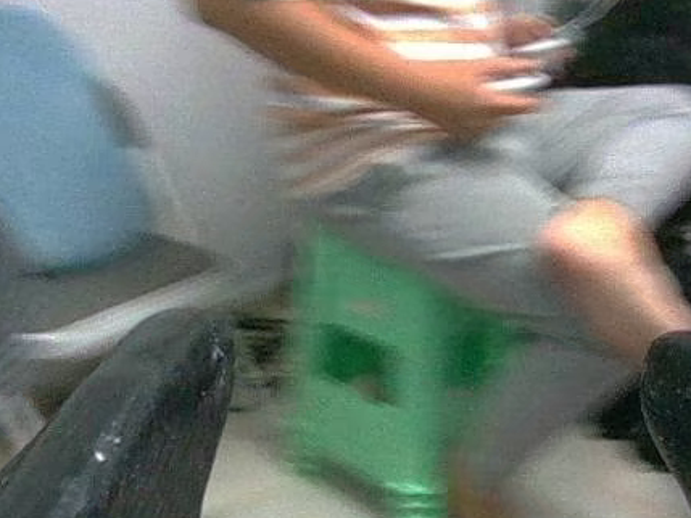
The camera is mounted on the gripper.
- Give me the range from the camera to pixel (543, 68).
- about 95 centimetres
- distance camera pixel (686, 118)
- about 84 centimetres
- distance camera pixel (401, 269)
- about 90 centimetres
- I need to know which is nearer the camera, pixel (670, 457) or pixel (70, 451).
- pixel (70, 451)
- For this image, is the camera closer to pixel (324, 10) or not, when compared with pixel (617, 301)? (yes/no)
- no
